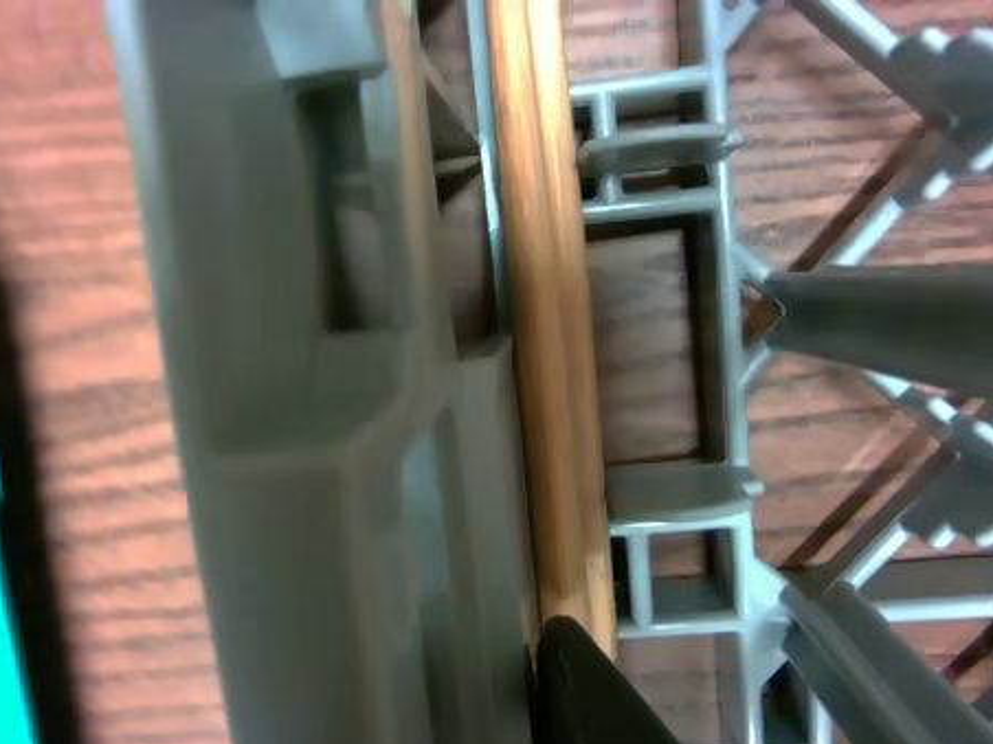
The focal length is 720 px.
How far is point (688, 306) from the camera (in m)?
0.130
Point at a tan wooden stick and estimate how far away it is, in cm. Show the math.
Position in the image: (532, 262)
Edges: (514, 332), (589, 325)
Size in the image = √((589 - 514)² + (332 - 325)²) = 75 px
True size ≈ 1.1 cm
Distance from the camera = focal length · true size / size in the image = 720 · 1.1 / 75 = 10.6 cm
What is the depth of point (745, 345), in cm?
12.8
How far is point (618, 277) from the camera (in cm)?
13.0
